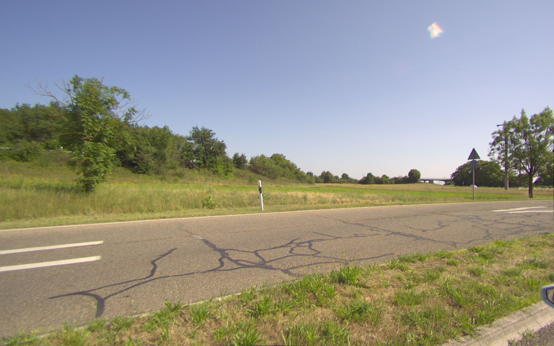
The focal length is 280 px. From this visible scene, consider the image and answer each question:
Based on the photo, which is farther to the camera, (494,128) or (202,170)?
(202,170)

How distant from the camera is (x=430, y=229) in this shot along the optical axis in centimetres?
762

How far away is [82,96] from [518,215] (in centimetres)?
1682

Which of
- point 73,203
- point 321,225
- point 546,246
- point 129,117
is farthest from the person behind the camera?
point 129,117

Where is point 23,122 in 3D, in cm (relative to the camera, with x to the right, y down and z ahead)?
(-5607, -1114, 6232)

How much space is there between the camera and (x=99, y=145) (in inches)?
433

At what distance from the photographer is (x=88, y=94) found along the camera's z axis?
11064mm

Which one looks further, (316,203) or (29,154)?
(29,154)

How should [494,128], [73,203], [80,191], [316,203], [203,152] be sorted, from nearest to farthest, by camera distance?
[73,203]
[80,191]
[316,203]
[494,128]
[203,152]

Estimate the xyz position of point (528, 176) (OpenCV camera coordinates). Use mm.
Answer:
(21252, 86, 24184)

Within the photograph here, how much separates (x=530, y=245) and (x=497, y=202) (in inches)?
475

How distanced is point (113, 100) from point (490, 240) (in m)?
13.4

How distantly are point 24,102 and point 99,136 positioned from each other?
3204 inches

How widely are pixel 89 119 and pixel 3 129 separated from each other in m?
72.1

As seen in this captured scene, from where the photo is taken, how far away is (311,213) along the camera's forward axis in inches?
412

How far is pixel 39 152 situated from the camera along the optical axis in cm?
3676

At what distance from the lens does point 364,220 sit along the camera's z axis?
30.2ft

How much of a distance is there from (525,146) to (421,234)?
22949mm

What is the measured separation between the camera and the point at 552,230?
7.09 m

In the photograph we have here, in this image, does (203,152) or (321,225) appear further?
(203,152)

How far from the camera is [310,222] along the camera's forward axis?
8569mm

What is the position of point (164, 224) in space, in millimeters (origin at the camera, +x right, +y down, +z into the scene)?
(-3265, 1351, 8118)

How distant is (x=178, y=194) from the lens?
1288 cm
